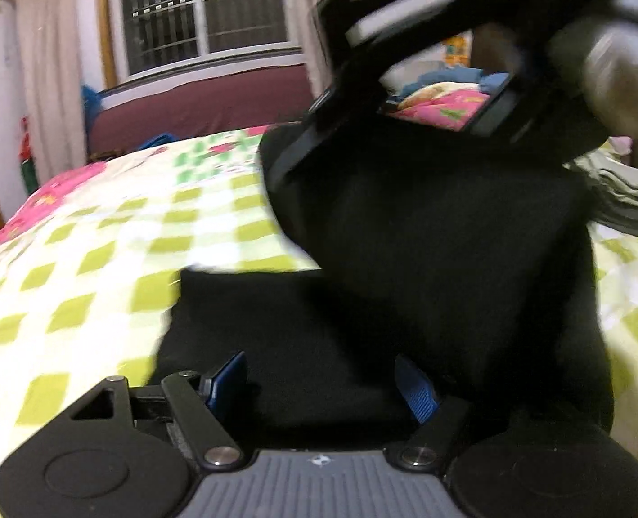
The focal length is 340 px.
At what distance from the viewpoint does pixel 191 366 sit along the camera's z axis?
0.531 ft

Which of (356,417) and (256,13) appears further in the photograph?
(256,13)

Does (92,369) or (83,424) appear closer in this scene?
(83,424)

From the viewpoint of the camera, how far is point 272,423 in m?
0.135

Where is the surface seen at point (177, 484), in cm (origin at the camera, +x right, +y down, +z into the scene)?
(-2.6, 4.0, 4.6)

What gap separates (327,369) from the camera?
0.506ft

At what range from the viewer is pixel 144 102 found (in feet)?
6.035

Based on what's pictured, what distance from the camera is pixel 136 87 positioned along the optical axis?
1.863m

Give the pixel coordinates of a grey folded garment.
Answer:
(632, 200)

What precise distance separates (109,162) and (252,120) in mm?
1118

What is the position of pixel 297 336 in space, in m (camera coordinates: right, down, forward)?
(-0.011, 0.040, 0.170)

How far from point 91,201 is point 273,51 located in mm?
1902

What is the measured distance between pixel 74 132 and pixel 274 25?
1586mm

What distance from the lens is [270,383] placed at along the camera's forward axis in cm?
15.2

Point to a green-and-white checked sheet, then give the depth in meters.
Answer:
(115, 245), 0.392 meters

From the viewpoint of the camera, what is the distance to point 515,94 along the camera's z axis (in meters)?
0.111

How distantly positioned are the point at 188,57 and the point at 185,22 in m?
0.299

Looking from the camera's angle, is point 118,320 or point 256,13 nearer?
point 118,320

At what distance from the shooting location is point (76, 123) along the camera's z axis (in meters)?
1.679
